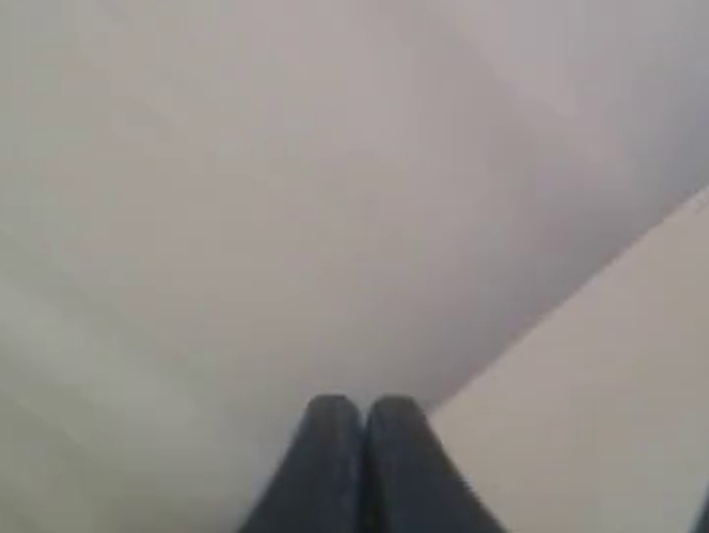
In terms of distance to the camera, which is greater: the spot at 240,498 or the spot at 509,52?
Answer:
spot at 240,498
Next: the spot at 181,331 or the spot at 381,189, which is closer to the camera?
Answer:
spot at 381,189
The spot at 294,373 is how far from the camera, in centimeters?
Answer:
110
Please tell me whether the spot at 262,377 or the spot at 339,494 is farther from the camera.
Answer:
spot at 262,377
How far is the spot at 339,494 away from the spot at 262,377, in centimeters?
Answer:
103
